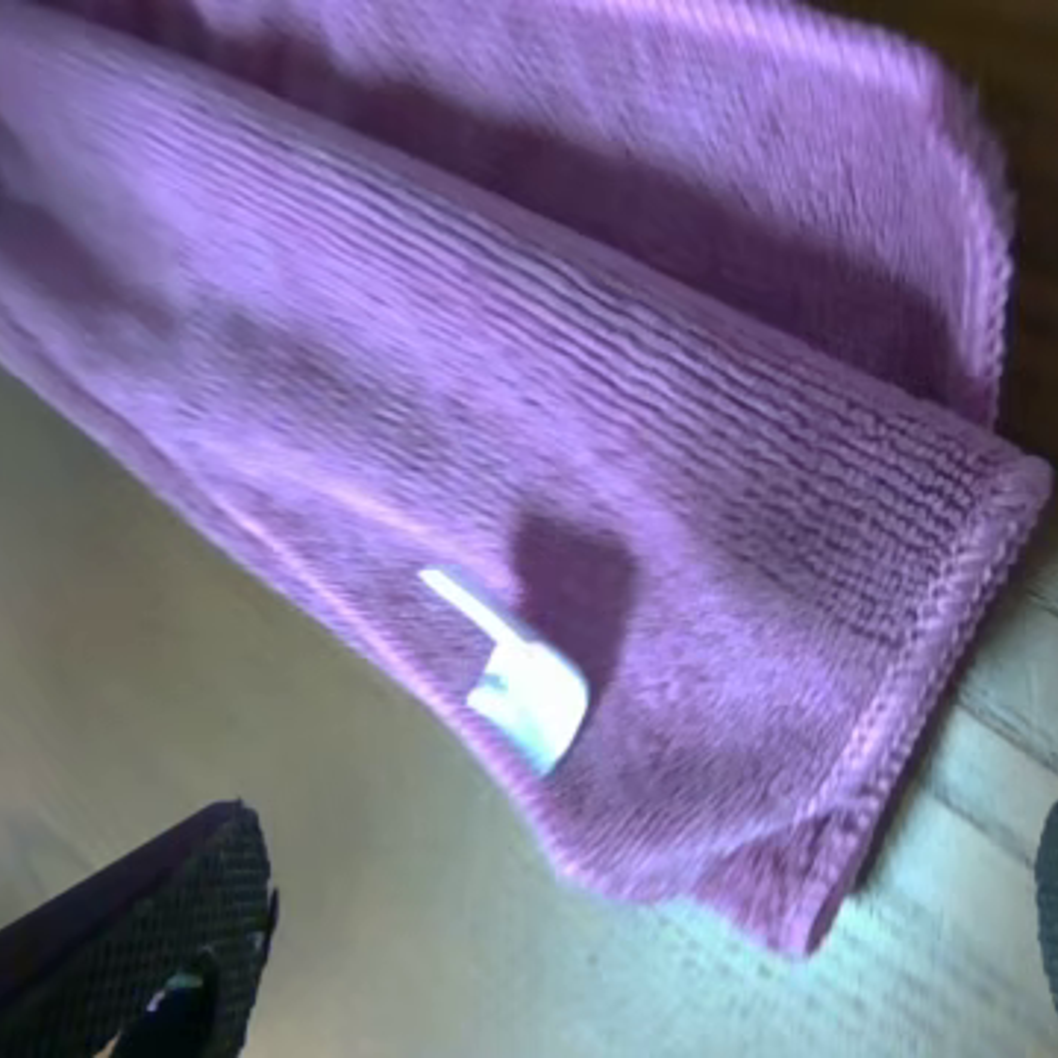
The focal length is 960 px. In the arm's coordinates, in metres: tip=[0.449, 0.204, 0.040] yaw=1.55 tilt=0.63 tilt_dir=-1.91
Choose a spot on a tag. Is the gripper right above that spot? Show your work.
Tag: pixel (527, 695)
Spot straight below the gripper: (801, 738)
Offset right in the picture ~ -0.049 m
Offset up in the picture ~ -0.007 m (measured in the arm's xy plane; from this camera angle, the point appears above the landing spot)
Picture right, in the arm's axes = (cos(yaw), sin(yaw)) = (cos(1.55), sin(1.55)) = (0.021, 1.000)
Picture up, in the arm's axes = (-sin(yaw), cos(yaw)) = (-1.000, 0.021)
Move = offset right * picture right + offset up * picture up = -0.049 * (0.021, 1.000) + (-0.007) * (-1.000, 0.021) = (0.006, -0.049) m
Target = tip + move = (0.449, 0.204) + (0.006, -0.049) = (0.455, 0.155) m
Length of the move = sqrt(0.006**2 + (-0.049)**2) = 0.049 m
Lined up (within 0.02 m)? 0.049 >= 0.02, so no
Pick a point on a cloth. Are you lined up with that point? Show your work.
Cloth: pixel (504, 283)
Spot straight below the gripper: (801, 738)
Offset right in the picture ~ -0.045 m
Offset up in the picture ~ 0.057 m
Picture right, in the arm's axes = (cos(yaw), sin(yaw)) = (cos(1.55), sin(1.55)) = (0.021, 1.000)
Picture up, in the arm's axes = (-sin(yaw), cos(yaw)) = (-1.000, 0.021)
Move = offset right * picture right + offset up * picture up = -0.045 * (0.021, 1.000) + 0.057 * (-1.000, 0.021) = (-0.058, -0.044) m
Target = tip + move = (0.449, 0.204) + (-0.058, -0.044) = (0.391, 0.160) m
Length of the move = sqrt((-0.058)**2 + (-0.044)**2) = 0.073 m
Lined up (within 0.02 m)? 0.073 >= 0.02, so no
